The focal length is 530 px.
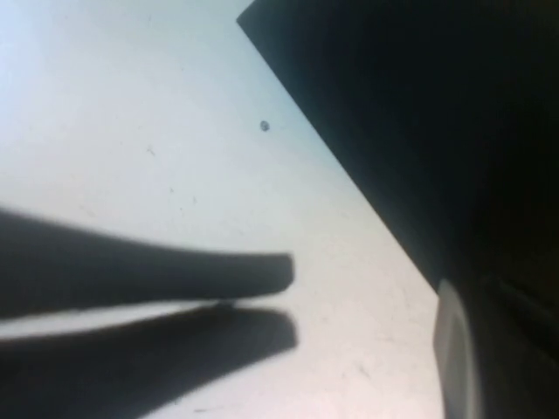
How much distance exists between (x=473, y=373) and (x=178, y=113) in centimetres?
14.7

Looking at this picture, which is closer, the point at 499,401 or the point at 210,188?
the point at 499,401

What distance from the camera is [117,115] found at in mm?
203

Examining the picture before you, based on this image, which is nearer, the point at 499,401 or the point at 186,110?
the point at 499,401

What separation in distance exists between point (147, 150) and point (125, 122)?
1.4cm

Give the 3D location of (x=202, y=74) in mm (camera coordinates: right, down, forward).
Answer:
(-26, -51, 185)

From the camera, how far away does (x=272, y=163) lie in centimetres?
18.2

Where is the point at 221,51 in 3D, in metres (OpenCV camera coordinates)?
(-0.019, -0.057, 0.181)

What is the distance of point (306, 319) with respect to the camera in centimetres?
19.0

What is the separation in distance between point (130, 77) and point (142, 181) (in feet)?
0.13

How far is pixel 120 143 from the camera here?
205 mm

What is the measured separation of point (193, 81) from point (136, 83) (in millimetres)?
24

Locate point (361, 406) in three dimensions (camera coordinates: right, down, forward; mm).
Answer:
(29, 66, 188)

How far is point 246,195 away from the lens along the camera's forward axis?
188mm

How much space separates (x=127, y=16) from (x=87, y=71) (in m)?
0.03

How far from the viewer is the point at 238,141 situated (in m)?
0.18

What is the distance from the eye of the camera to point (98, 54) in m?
0.20

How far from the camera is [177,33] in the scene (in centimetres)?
18.5

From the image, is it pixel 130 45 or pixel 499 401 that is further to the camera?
pixel 130 45

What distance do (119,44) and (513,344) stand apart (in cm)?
16.9

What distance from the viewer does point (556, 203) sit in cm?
15.0
